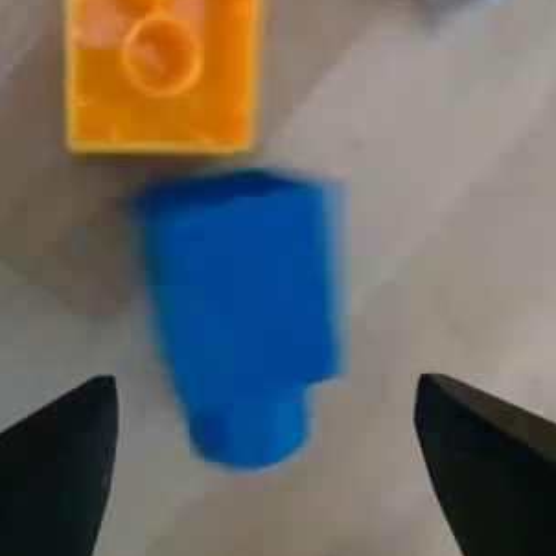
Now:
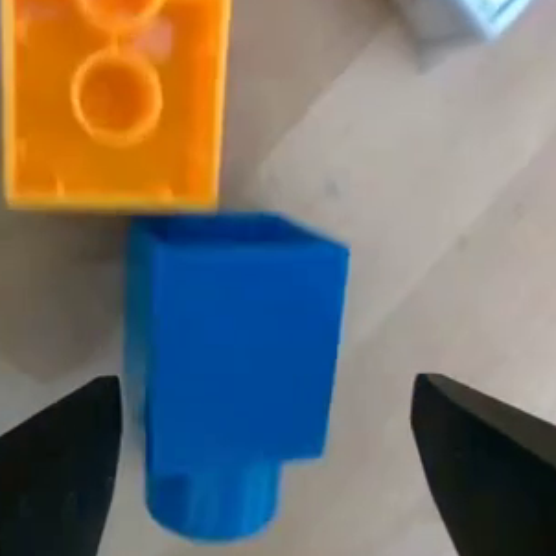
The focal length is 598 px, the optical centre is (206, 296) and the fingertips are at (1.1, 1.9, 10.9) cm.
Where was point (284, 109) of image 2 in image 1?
[305, 74]
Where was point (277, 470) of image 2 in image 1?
[301, 396]
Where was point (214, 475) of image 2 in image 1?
[239, 408]
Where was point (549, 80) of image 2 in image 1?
[549, 38]
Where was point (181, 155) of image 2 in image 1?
[219, 108]
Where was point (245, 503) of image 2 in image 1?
[274, 431]
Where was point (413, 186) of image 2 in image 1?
[423, 142]
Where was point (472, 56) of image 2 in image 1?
[476, 17]
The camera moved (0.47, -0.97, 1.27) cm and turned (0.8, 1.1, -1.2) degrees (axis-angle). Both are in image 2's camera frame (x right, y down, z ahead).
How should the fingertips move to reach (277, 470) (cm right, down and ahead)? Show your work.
In image 1: (301, 396)
Lens distortion: small
With the camera's turn undone = (301, 396) rotated by (-0.8, -1.1, 1.2) degrees = (287, 406)
Parallax in y = 406 - 470 = -64 px
Pixels from centre = 406 - 296 = 110 px
Depth = (focal length * move down - pixels from centre * move ahead) / parallax = (598 * (-0.97) - 110 * 1.27) / (-64) = (-580.06 - 139.7) / (-64) = -719.76 / (-64) = 11.2 cm
Right of the camera = (x - centre x) * depth / focal length = (277 - 206) * 11.2 / 598 = 1.3 cm
Down from the camera = (y - centre y) * depth / focal length = (470 - 296) * 11.2 / 598 = 3.3 cm
From the fingertips = (right, down, depth) - fingertips = (1.3, 3.3, 11.2) - (1.1, 1.9, 10.9) = (0.2, 1.4, 0.3) cm
Between the fingers? maybe
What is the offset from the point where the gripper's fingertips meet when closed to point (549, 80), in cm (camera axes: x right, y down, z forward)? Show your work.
In image 1: (549, 38)
Lens distortion: small
With the camera's turn undone = (549, 38) rotated by (-0.8, -1.1, 1.2) degrees = (537, 58)
Parallax in y = 58 - 80 = -22 px
Pixels from centre = 58 - 296 = -238 px
Depth = (focal length * move down - pixels from centre * move ahead) / parallax = (598 * (-0.97) - (-238) * 1.27) / (-22) = (-580.06 - (-302.26)) / (-22) = -277.8 / (-22) = 12.6 cm
Right of the camera = (x - centre x) * depth / focal length = (549 - 206) * 12.6 / 598 = 7.2 cm
Down from the camera = (y - centre y) * depth / focal length = (80 - 296) * 12.6 / 598 = -4.6 cm
From the fingertips = (right, down, depth) - fingertips = (7.2, -4.6, 12.6) - (1.1, 1.9, 10.9) = (6.1, -6.5, 1.7) cm
Between the fingers? no
